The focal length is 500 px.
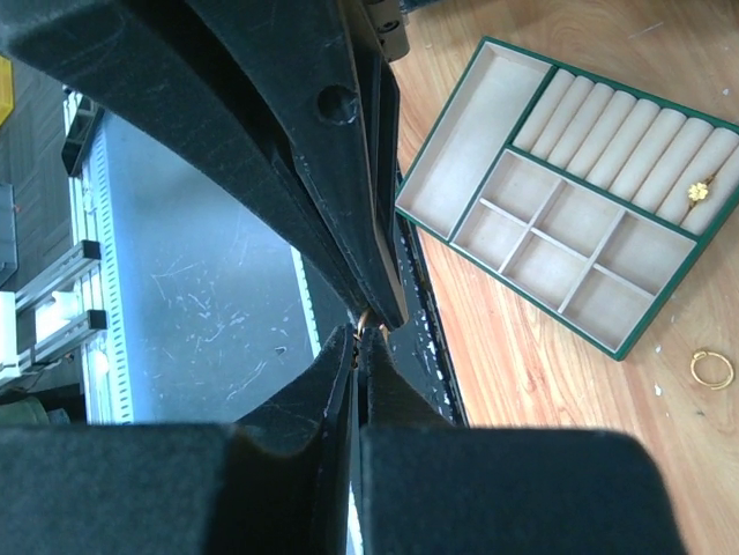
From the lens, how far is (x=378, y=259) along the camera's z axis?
0.445 feet

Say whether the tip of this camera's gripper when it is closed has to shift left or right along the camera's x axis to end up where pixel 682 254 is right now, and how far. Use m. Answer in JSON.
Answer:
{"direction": "right", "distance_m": 0.197}

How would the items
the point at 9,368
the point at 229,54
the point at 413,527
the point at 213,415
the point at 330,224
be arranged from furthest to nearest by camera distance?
the point at 9,368, the point at 213,415, the point at 330,224, the point at 229,54, the point at 413,527

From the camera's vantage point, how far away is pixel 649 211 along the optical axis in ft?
1.019

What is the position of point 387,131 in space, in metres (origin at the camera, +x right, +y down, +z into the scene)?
(0.006, -0.047, 0.159)

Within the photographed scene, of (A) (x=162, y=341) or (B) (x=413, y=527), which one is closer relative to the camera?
(B) (x=413, y=527)

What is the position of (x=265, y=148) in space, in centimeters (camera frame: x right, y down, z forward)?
(-2.3, -2.8, 10.9)

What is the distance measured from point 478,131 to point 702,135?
0.523 ft

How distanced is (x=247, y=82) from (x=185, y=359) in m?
0.565

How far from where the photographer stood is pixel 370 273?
0.137 m

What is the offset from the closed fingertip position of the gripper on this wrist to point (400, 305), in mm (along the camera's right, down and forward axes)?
(12, -10, 2)

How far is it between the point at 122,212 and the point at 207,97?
0.723m

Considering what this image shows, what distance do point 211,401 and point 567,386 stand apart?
39.6cm

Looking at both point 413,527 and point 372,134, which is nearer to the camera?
point 413,527

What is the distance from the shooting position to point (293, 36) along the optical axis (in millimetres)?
85

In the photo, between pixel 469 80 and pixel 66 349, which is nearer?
pixel 469 80

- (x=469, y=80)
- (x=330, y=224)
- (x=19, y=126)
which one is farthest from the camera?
(x=19, y=126)

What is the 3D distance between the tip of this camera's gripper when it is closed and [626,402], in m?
0.254

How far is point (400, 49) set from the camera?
0.492ft

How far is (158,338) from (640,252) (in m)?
0.563

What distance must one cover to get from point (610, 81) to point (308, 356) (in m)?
0.345

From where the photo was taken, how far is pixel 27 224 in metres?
3.098

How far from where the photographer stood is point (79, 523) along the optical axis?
0.099 feet

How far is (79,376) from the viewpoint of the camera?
0.767 m

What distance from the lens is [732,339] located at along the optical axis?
0.962 ft

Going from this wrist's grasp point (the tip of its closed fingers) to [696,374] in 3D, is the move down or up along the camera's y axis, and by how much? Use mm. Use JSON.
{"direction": "down", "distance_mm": 41}

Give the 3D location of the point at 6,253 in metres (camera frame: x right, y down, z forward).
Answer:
(-2.326, -0.153, 3.199)
